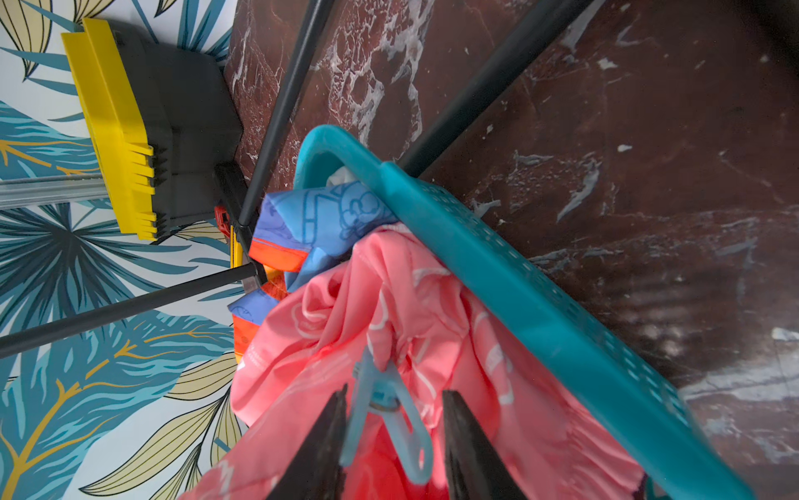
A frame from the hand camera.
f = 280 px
(1) Is the teal basket near (622, 391) on the gripper's right or left side?
Options: right | left
Solution: right
(2) Measure how far the teal basket near (622, 391) sits above or below the gripper's centerline in the wrist view.
Solution: up: 0.5 centimeters
